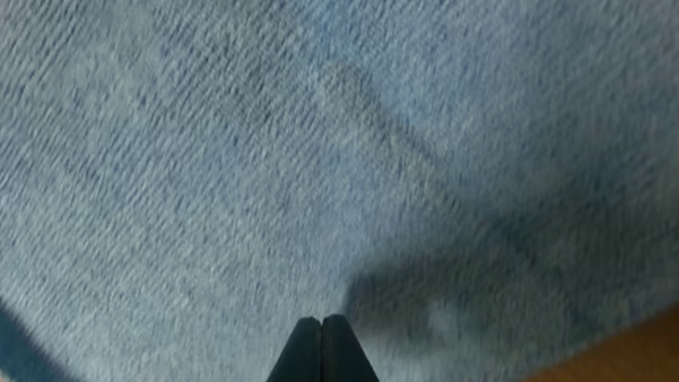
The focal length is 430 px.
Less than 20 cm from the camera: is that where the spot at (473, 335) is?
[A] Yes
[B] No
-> A
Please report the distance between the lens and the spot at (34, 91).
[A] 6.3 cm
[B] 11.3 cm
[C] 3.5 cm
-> B
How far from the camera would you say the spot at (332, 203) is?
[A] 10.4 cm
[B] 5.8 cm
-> A
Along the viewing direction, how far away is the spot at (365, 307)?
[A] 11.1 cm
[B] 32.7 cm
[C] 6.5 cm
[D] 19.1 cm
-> A
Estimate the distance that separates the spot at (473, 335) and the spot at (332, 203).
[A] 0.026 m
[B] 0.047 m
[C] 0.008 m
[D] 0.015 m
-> B
